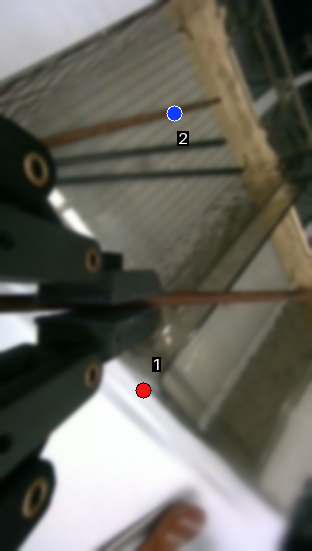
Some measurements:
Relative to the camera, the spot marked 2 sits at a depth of 26.4 cm.
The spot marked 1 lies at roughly 27.2 cm from the camera.
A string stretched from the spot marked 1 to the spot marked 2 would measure 26.5 cm.
